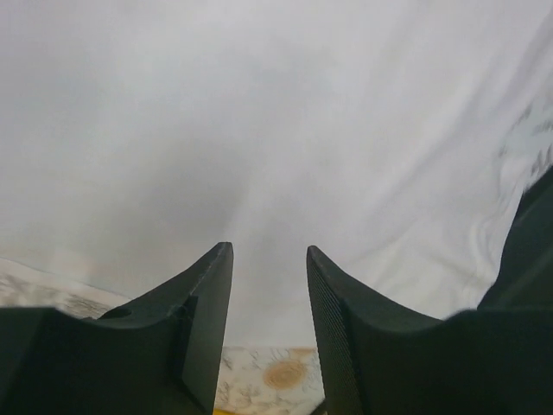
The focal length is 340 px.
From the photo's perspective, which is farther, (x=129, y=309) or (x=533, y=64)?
(x=533, y=64)

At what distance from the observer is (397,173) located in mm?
225

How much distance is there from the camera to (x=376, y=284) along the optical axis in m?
0.27

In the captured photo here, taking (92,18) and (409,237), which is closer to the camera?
(92,18)

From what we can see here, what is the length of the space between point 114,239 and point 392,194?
18.8cm

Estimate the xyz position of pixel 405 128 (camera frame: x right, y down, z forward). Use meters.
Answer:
(0.086, -0.052, 0.212)

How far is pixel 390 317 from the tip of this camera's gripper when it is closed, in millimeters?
84

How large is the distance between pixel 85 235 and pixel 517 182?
300mm

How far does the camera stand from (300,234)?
0.24 m

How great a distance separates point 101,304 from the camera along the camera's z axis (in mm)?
240

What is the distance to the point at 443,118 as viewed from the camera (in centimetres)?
21.3

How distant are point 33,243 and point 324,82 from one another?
205mm

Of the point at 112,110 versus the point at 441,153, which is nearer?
the point at 112,110

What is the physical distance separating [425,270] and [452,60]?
153 millimetres

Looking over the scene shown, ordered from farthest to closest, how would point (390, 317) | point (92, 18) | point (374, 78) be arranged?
1. point (374, 78)
2. point (92, 18)
3. point (390, 317)

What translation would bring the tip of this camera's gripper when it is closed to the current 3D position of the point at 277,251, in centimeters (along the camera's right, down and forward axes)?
(0.7, 1.1, 9.1)

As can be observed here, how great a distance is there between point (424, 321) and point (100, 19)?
7.50 inches

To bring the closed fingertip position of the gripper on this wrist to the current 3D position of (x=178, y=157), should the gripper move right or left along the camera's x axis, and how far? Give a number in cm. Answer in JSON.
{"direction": "left", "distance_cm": 5.3}

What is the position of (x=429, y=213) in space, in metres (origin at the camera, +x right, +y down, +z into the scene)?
(0.116, 0.002, 0.243)

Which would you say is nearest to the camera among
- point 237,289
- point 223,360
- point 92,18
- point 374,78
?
point 92,18

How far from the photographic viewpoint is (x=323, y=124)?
204 mm

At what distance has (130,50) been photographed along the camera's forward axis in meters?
0.17

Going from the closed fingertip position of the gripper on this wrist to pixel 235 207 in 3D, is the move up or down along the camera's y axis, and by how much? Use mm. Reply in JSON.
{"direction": "up", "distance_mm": 20}

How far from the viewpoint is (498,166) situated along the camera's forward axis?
0.767 ft

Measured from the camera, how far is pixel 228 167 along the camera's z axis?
0.21 meters

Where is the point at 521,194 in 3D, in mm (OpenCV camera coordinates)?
(186, -12, 247)

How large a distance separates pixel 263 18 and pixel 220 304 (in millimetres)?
145
